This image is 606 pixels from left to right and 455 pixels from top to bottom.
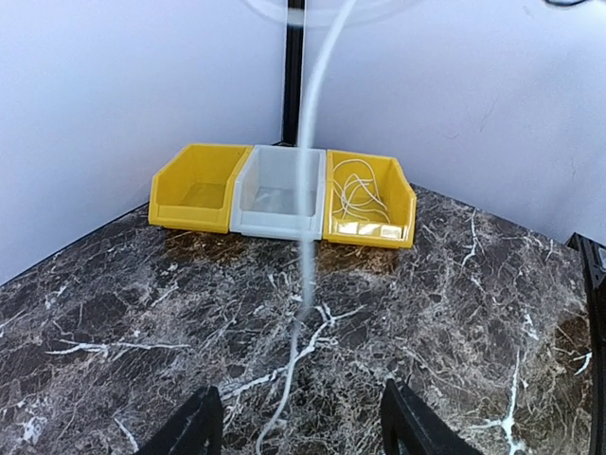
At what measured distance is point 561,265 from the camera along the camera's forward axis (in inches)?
16.49

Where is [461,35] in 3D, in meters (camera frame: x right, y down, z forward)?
(0.318, -0.369, 0.490)

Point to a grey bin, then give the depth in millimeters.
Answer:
(279, 192), 558 millimeters

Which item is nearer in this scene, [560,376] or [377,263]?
[560,376]

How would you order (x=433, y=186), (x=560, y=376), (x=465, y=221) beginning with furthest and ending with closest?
(x=433, y=186), (x=465, y=221), (x=560, y=376)

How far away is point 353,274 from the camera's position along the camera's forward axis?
0.400 m

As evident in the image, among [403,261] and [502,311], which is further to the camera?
[403,261]

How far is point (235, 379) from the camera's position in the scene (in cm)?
27.4

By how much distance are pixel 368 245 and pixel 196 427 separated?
1.255 feet

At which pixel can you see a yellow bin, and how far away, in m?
[369, 197], 0.541 m

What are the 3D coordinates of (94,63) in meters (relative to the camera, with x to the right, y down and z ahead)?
(-0.295, -0.243, 0.371)

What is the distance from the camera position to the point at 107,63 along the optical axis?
15.33 inches

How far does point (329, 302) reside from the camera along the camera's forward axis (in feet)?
1.180

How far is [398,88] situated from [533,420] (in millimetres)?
630

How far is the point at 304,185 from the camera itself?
0.560m

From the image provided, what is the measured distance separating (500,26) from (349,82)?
0.358 m

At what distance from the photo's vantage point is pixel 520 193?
55.3 centimetres

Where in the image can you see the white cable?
(307, 270)

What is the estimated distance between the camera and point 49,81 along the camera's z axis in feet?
1.071

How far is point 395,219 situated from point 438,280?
0.111 metres
